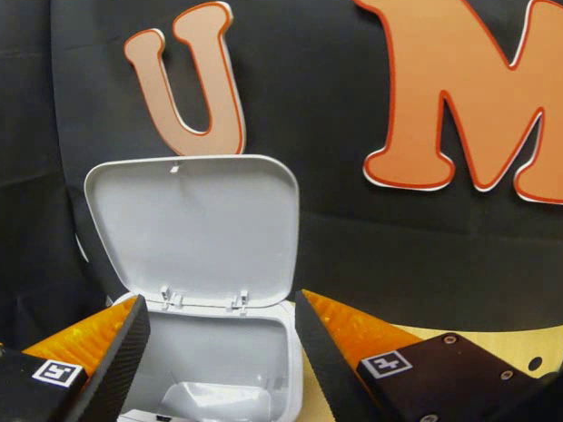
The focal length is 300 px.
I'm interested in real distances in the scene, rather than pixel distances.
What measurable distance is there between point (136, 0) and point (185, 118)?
1.066 feet

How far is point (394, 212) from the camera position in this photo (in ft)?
1.36

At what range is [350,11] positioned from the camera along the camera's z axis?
0.28 meters

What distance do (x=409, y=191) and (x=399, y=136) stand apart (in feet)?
0.29

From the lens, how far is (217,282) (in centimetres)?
31.4

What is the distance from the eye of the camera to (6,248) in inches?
21.52

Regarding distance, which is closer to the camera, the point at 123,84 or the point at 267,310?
the point at 267,310

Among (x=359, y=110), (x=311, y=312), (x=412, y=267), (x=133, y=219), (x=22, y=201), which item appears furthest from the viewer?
(x=22, y=201)

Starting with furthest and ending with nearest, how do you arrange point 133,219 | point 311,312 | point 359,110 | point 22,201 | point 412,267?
point 22,201 → point 412,267 → point 359,110 → point 133,219 → point 311,312

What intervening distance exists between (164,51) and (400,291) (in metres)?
0.66

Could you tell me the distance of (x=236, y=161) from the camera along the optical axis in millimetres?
232

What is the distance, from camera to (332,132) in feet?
1.26

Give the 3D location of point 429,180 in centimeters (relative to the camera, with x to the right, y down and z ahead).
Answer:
(20.6, -4.0, 36.4)

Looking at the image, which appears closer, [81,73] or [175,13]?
[175,13]

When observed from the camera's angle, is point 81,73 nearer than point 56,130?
Yes

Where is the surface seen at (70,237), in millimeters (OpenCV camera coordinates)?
(-666, 119, 761)

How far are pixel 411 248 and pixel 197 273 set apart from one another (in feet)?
1.06

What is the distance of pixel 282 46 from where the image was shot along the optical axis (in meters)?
0.34

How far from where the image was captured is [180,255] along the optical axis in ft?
0.96

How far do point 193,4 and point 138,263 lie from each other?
47.0 centimetres

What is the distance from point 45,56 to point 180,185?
32.53 inches

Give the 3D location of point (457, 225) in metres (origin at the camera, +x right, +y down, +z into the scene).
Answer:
(0.266, 0.033, 0.379)

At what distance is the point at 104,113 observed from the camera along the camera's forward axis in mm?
572
